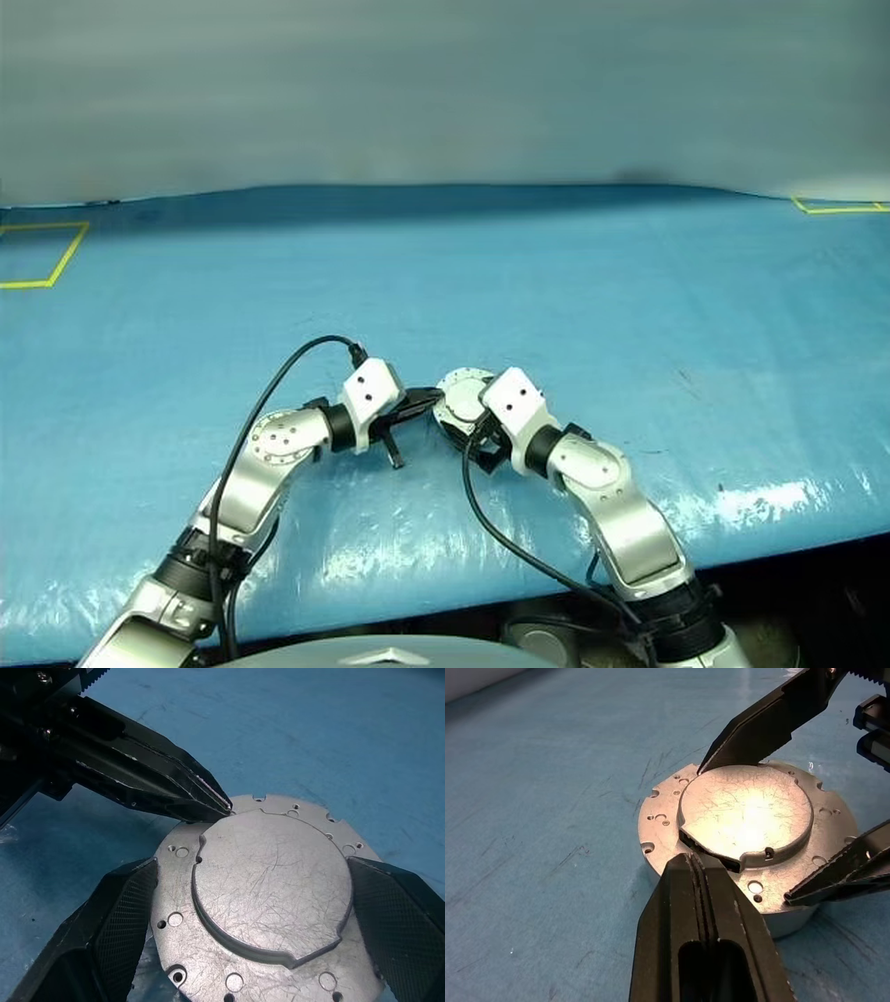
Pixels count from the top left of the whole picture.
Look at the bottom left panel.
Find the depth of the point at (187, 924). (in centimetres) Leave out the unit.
8.8
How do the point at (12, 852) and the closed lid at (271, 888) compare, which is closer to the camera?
closed lid at (271, 888)
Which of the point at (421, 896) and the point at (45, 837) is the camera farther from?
point at (45, 837)
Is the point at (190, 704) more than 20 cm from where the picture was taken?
Yes.
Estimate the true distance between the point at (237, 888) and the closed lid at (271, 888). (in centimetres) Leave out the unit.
1.1
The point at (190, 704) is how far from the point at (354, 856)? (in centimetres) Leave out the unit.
20.2
